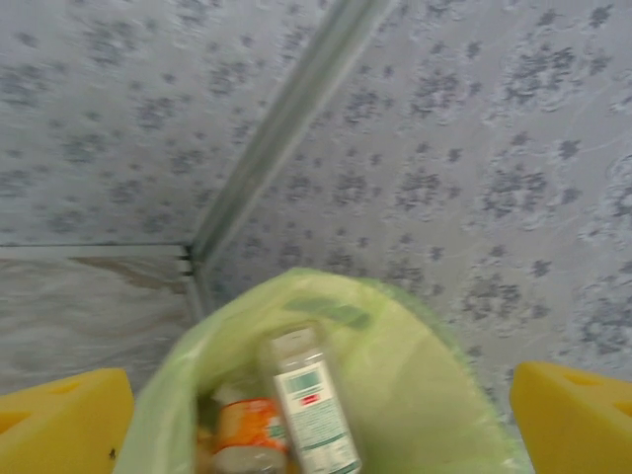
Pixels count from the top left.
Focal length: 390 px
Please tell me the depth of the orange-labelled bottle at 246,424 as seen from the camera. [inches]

About 12.8 in.

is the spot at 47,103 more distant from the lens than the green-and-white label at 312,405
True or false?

true

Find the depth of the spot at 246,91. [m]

0.440 m.

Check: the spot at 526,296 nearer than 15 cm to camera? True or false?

false

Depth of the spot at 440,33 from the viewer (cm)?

Roughly 34.0 cm from the viewpoint.

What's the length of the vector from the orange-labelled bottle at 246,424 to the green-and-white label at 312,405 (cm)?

I'd say 7.0 cm.

